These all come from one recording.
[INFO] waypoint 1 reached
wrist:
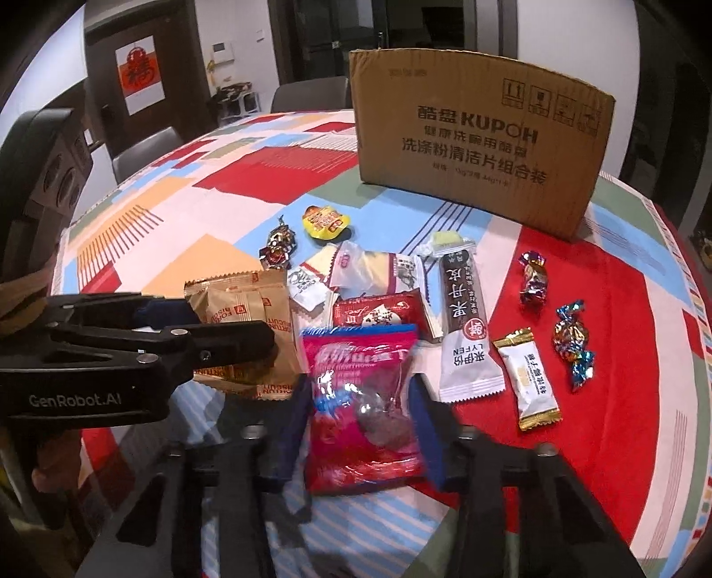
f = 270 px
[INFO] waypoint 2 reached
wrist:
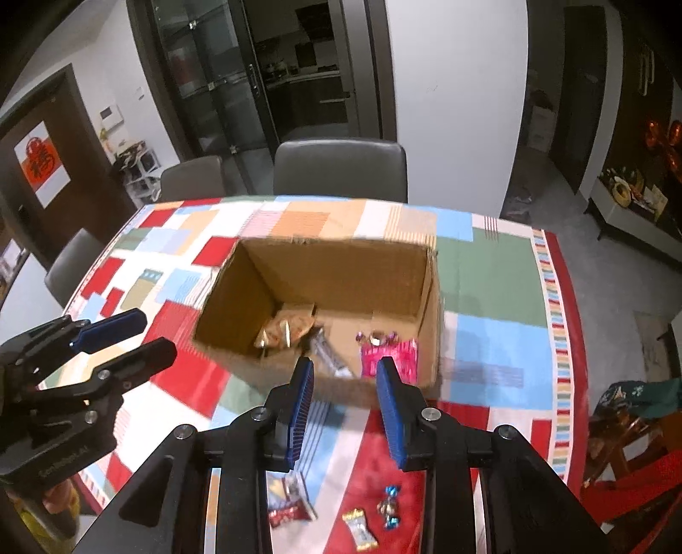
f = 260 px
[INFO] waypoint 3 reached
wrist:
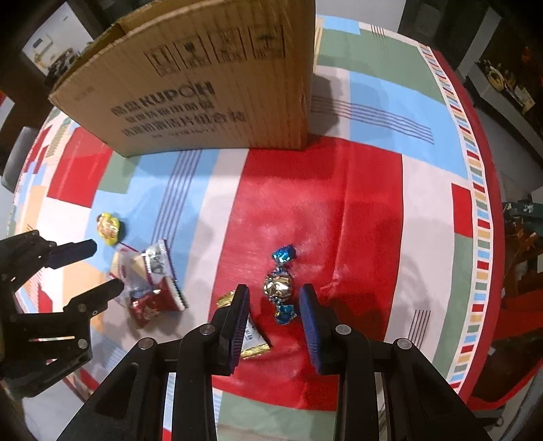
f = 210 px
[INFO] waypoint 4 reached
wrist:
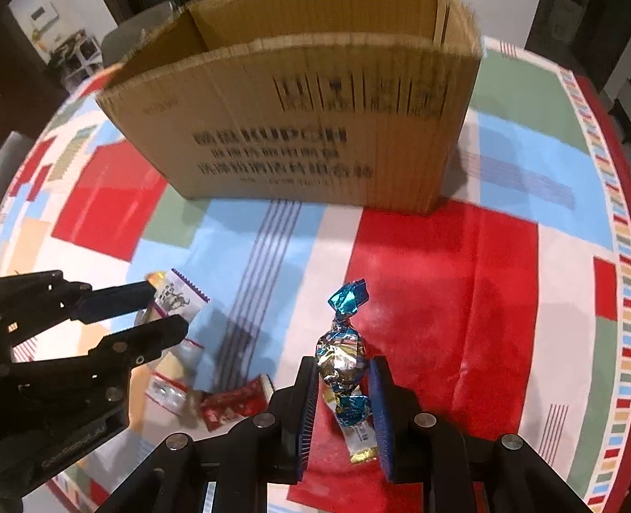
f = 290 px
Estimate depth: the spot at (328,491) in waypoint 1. 102 millimetres.
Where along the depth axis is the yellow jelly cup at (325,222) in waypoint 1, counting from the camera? 208 millimetres.
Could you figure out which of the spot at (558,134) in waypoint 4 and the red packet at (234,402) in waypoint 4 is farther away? The spot at (558,134) in waypoint 4.
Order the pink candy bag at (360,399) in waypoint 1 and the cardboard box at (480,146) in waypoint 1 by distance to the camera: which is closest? The pink candy bag.
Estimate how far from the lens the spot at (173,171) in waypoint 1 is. 476 millimetres.
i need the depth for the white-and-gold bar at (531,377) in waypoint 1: 118 millimetres.
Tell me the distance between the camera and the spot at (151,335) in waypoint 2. 428 millimetres.
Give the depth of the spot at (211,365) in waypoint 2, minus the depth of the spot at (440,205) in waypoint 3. 209 millimetres.
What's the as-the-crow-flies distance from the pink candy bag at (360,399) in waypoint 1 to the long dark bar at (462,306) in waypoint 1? 78 millimetres.
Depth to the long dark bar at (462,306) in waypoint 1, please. 144 millimetres.
